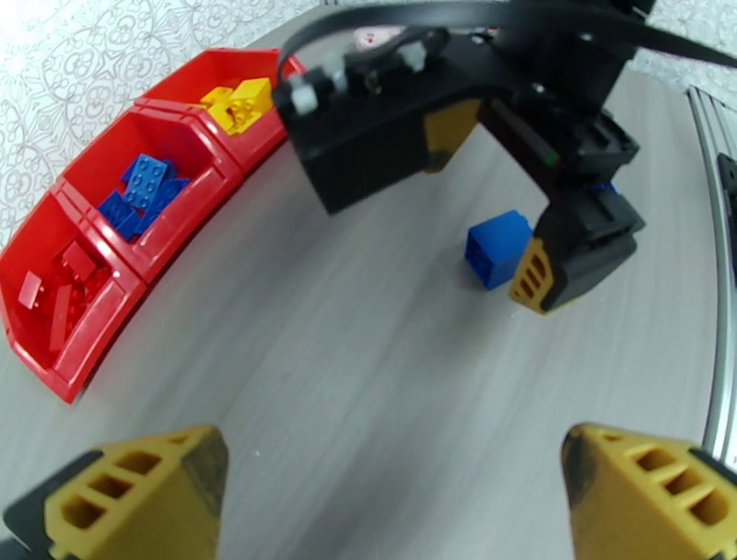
<question>my fingertips and the small blue brick at pixel (169, 187), less than 0.2 m apart? True or false?</question>
<answer>False</answer>
